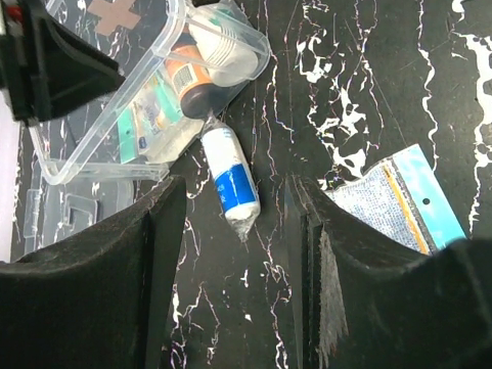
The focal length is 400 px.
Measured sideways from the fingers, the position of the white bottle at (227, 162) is 15 mm left.
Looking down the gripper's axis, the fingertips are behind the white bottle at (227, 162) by 130 mm.
